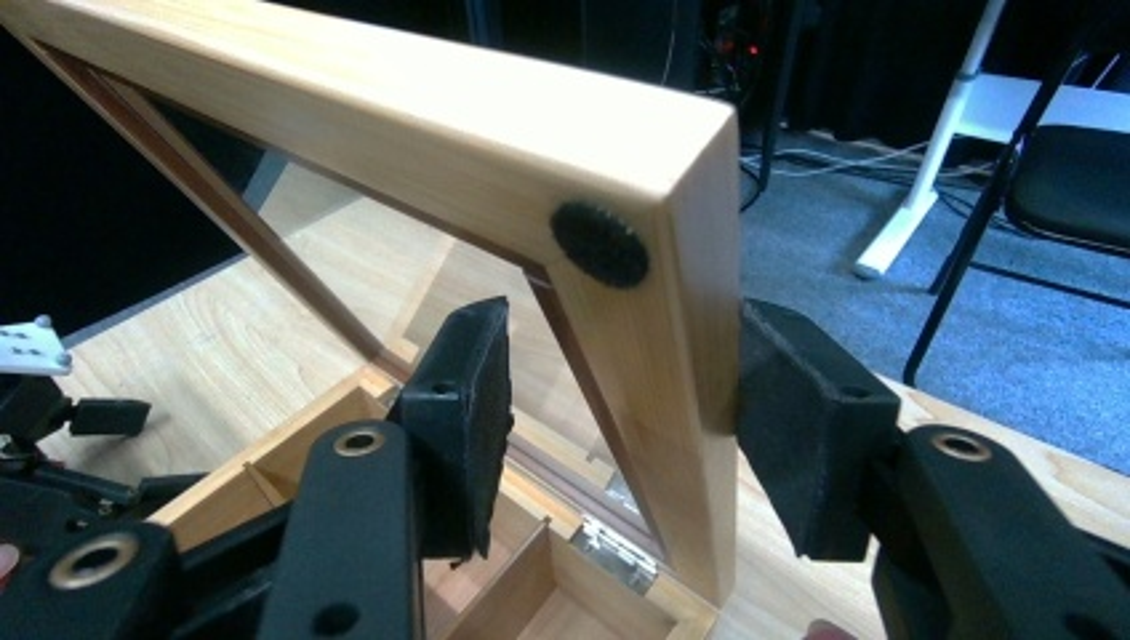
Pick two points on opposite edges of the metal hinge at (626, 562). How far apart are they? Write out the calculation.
Real size ~ 3.7 cm
Edge pixels: (579, 528), (652, 581)
Size in the image = sqrt((652 - 579)**2 + (581 - 528)**2) = 90 px
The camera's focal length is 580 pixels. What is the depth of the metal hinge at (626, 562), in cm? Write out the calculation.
Distance from the camera = focal length * real size / size in the image = 580 * 3.7 / 90 = 23.8 cm
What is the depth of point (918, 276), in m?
1.372
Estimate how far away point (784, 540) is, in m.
0.321
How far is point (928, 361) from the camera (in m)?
1.177
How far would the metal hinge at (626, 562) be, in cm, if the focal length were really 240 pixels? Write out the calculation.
Distance from the camera = focal length * real size / size in the image = 240 * 3.7 / 90 = 9.9 cm
